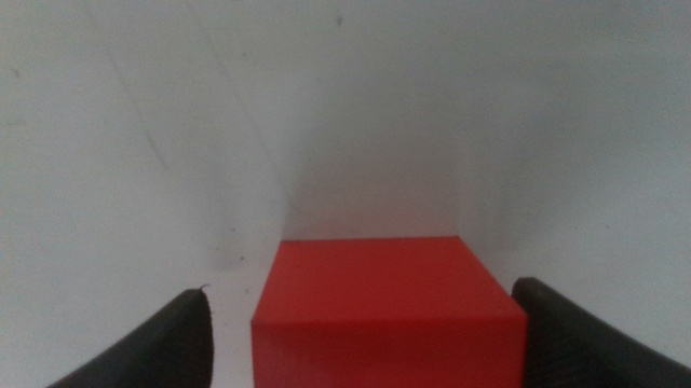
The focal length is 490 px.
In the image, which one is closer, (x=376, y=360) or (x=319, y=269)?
(x=376, y=360)

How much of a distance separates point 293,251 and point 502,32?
78mm

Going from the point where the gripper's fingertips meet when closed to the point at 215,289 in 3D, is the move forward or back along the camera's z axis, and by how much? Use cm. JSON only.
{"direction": "forward", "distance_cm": 2.1}

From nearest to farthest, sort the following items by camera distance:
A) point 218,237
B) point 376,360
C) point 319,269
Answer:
point 376,360 < point 319,269 < point 218,237

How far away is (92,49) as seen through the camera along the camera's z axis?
125mm

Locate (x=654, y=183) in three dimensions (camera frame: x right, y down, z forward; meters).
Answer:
(0.084, -0.004, 0.136)

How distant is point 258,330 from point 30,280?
8.7 cm

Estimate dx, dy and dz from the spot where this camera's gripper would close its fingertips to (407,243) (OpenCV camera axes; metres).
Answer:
(0.012, -0.016, 0.015)

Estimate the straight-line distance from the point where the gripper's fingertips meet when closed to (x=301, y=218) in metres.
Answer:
0.033

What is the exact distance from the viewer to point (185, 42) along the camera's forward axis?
125mm

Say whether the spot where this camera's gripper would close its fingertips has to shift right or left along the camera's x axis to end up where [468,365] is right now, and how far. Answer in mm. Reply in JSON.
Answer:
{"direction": "right", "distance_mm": 19}

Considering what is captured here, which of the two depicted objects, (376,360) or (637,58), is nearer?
(376,360)

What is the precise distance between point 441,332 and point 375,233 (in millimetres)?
47

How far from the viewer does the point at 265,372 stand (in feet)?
0.303

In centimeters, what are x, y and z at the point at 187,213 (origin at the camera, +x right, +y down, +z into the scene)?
(-4.5, 0.5, 13.5)

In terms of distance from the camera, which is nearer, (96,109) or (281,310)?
(281,310)

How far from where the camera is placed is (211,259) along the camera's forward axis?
13.8cm

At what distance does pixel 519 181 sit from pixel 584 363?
0.059 m

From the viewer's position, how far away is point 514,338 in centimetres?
9.8

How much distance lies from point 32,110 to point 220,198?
5.3 centimetres

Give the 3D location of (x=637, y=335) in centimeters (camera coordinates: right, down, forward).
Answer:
(8.5, 4.1, 14.6)

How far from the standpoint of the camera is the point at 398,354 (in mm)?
93

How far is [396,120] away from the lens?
0.428 ft

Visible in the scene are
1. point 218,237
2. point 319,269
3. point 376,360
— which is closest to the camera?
point 376,360

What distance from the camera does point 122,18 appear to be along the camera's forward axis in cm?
12.4

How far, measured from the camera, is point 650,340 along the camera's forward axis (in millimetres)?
146

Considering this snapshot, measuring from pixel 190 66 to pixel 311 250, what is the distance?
0.057 m
